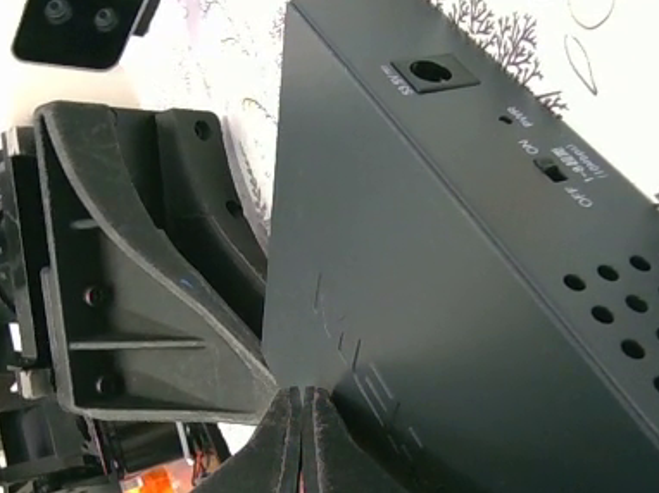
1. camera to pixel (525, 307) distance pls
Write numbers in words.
Eight centimetres
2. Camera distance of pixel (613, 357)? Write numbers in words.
Seven centimetres
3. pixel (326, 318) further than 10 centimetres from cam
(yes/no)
Yes
